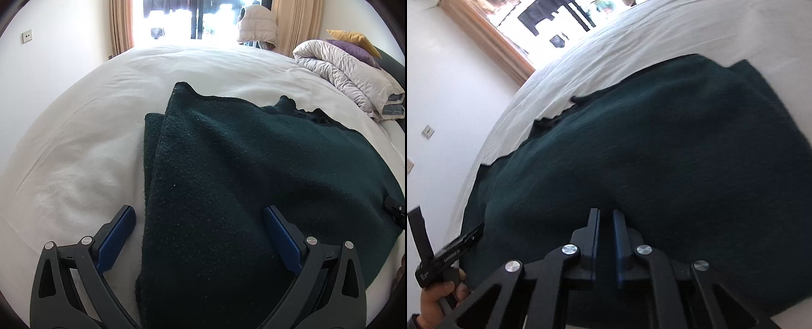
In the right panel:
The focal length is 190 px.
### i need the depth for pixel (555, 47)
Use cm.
291.3cm

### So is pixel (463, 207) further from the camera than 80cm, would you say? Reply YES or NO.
NO

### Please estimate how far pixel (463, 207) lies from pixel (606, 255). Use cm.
48.4cm

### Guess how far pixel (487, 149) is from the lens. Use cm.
53.6cm

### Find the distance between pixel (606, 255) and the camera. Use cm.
10.5cm

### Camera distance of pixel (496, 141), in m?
0.501m

